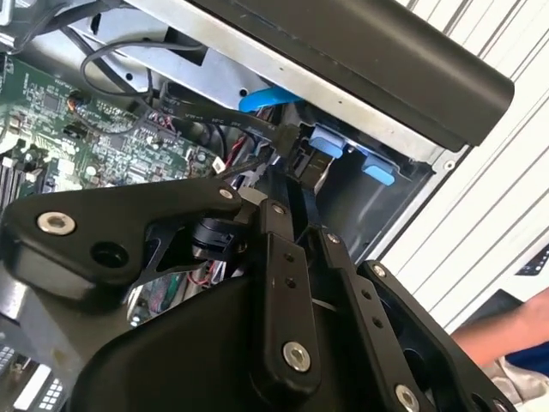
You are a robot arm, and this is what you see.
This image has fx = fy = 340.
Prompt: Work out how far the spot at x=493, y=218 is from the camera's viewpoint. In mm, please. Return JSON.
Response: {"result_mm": 368}

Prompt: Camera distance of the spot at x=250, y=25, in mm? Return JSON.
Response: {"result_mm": 128}

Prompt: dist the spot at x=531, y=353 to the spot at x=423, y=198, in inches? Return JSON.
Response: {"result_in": 24.0}

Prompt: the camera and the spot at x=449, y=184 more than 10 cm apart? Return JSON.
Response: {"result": true}

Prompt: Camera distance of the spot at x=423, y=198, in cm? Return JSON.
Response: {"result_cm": 16.7}

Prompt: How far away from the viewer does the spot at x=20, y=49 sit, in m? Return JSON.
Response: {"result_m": 0.150}

